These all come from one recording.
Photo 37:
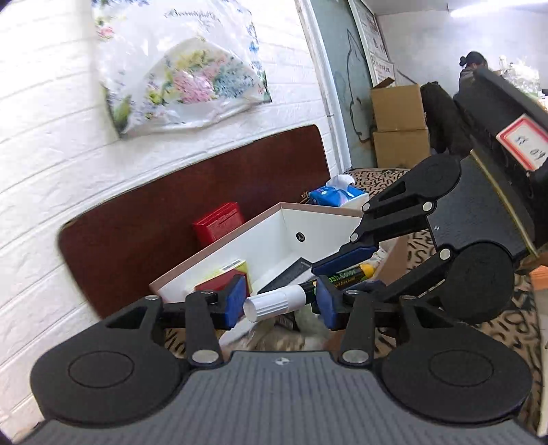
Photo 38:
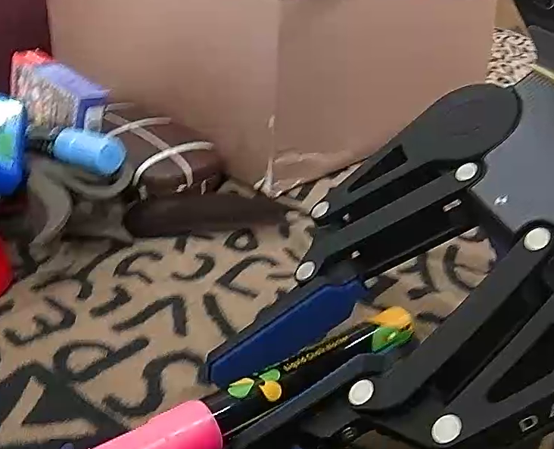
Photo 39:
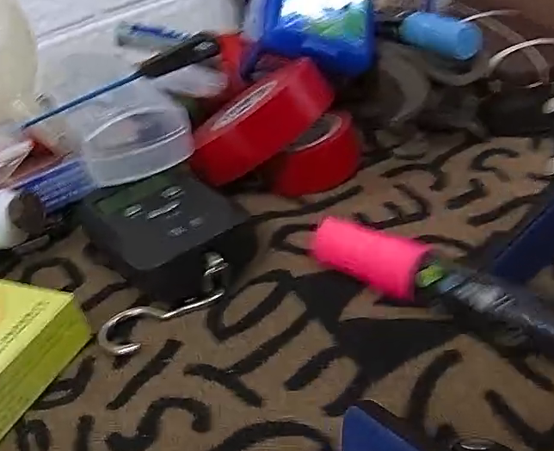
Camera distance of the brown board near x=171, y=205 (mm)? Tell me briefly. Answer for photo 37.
Around 409mm.
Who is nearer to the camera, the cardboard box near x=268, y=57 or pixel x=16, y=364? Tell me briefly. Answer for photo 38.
The closer one is pixel x=16, y=364.
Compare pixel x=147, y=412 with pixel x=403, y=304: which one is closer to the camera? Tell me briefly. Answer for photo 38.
Pixel x=147, y=412 sits closer.
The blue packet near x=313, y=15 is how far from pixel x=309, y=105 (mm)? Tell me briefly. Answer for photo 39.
It comes to 49mm.
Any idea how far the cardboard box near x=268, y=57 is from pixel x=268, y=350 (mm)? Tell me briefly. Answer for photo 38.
approx 159mm
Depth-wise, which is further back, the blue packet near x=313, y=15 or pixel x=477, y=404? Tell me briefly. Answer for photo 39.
The more distant is the blue packet near x=313, y=15.
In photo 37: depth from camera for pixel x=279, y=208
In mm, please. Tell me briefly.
That's 456mm.
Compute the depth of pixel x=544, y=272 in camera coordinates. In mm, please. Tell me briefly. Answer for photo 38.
Pixel x=544, y=272 sits about 135mm away.
